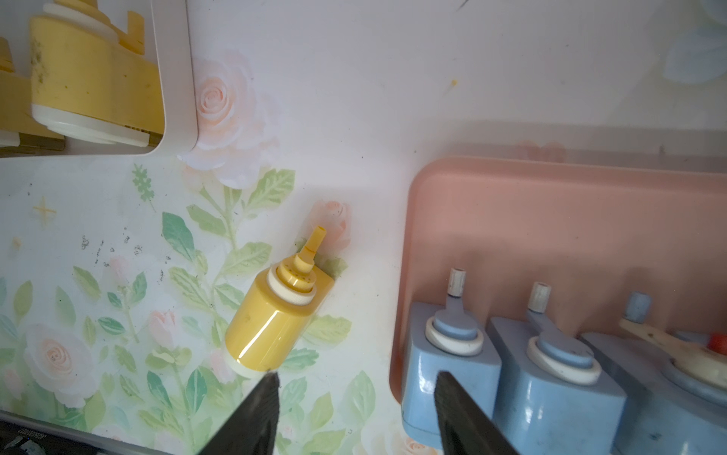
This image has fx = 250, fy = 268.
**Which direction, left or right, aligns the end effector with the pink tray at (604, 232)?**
Right, judging by the image.

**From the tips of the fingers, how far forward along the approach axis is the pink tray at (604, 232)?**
4.5 in forward.

